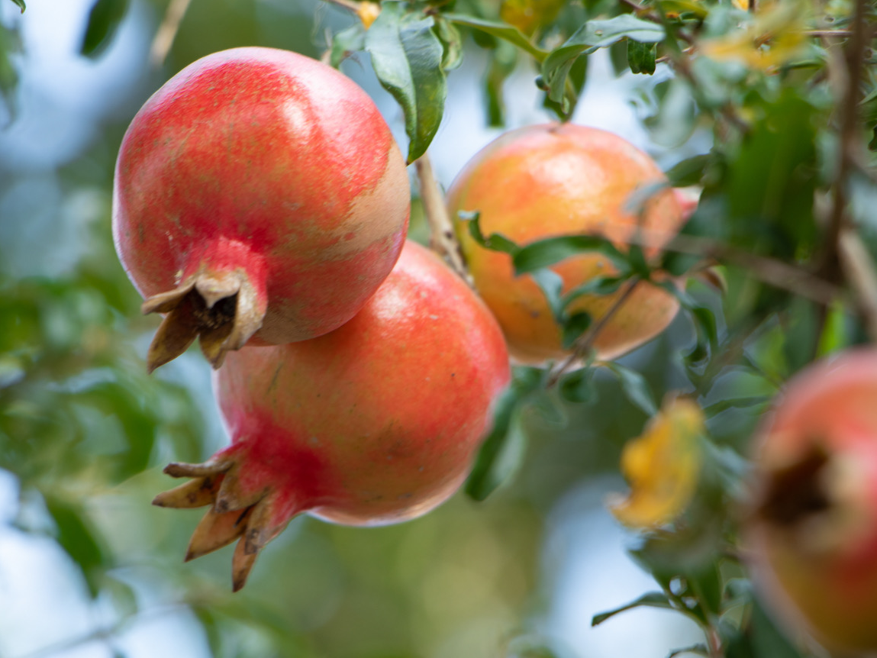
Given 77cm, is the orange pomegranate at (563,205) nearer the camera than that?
yep
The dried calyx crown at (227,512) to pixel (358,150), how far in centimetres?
12.2cm
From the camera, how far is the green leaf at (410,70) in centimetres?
41.0cm
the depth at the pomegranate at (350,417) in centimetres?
41.7cm
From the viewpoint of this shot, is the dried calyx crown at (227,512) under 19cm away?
nope
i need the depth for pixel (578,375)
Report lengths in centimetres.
40.6cm
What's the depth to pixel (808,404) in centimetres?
28.0cm
